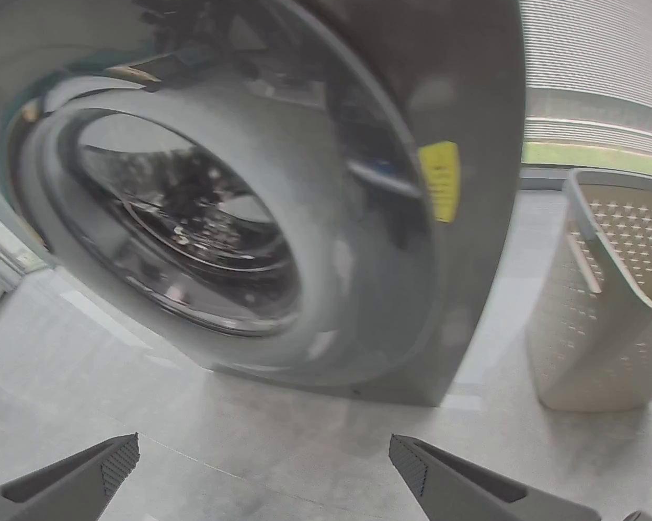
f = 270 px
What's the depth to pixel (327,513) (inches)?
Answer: I'd say 14.8 in.
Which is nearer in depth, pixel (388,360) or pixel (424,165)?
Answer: Pixel (424,165) is closer to the camera.
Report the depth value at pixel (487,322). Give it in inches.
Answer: About 23.0 in.
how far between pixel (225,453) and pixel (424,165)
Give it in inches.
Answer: That's roughly 25.2 in.
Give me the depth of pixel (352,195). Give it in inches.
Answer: About 7.4 in from the camera.
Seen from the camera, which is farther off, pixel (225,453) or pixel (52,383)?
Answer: My answer is pixel (52,383).
